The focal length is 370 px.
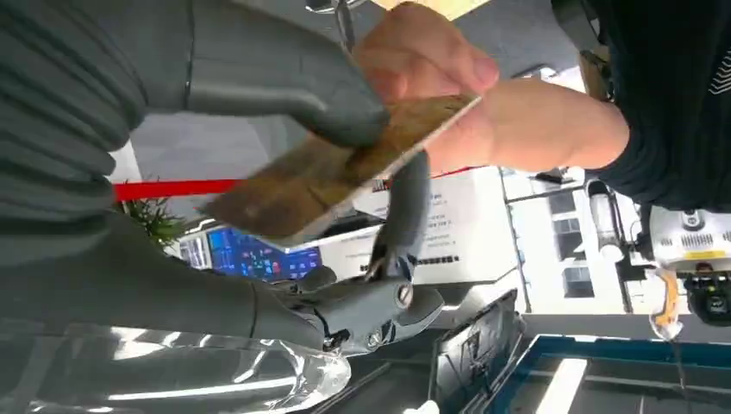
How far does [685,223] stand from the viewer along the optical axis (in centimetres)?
136.5

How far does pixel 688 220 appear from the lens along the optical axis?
4.470 ft

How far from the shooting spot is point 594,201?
164.9cm

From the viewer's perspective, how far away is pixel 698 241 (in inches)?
52.85

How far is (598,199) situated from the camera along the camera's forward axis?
1.640 metres

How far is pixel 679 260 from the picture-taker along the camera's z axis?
54.57 inches

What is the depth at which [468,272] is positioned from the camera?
223.14 inches

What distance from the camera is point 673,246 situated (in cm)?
138.8

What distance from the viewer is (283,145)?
1.195 m
